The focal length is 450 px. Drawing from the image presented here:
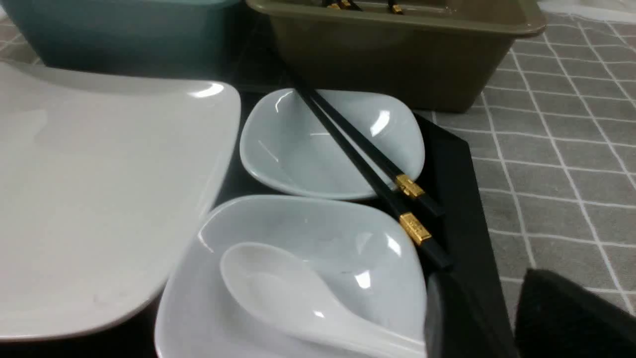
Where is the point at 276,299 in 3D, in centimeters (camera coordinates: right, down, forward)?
(-2.8, 6.1, 24.6)

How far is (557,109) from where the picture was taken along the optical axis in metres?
0.418

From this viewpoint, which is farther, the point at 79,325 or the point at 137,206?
the point at 137,206

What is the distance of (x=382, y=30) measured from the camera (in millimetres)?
329

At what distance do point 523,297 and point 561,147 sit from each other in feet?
1.031

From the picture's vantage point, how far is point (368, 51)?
0.349 meters

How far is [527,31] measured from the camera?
32.1 centimetres

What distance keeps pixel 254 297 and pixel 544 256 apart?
7.19 inches

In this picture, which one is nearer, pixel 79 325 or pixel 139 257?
pixel 79 325

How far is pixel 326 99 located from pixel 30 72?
250 millimetres

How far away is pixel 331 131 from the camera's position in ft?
1.079

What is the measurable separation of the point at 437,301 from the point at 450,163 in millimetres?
234

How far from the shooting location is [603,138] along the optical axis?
0.385 metres

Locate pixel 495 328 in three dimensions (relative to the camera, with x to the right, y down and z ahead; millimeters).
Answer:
(85, 72, 229)

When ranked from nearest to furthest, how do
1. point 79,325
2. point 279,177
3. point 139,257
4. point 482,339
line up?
point 482,339, point 79,325, point 139,257, point 279,177

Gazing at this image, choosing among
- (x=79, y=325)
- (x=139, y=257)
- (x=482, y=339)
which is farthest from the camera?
(x=139, y=257)

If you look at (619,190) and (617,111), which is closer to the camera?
(619,190)

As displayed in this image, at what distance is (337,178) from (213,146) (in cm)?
9.4

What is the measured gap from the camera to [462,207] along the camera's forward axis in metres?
0.289

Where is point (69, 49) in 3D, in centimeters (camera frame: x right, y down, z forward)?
(-22.6, -12.1, 39.8)

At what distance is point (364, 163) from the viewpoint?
30.1 cm

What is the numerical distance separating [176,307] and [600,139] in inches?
14.15

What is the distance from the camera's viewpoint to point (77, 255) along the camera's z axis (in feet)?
0.880
